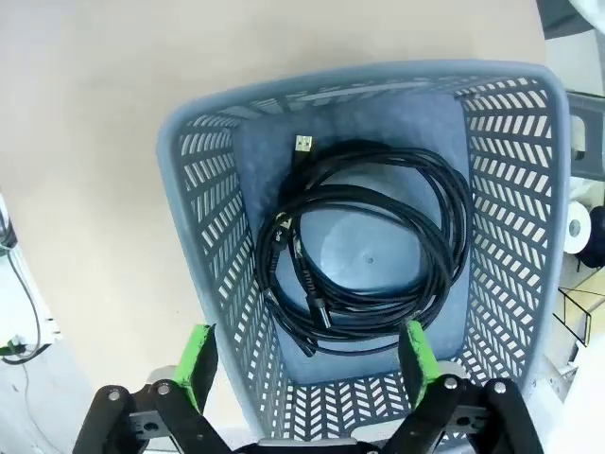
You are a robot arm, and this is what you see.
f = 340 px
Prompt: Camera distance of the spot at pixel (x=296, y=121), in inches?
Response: 10.5 in

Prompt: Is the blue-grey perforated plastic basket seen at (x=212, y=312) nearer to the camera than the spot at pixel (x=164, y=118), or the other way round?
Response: the blue-grey perforated plastic basket seen at (x=212, y=312)

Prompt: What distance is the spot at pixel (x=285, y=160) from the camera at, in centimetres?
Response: 27.7 cm

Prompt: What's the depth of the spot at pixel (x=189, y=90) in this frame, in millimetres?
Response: 257 mm

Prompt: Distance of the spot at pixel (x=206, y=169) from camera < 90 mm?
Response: no

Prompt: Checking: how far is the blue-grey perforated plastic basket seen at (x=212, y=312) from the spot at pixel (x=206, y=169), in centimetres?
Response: 8.6 cm

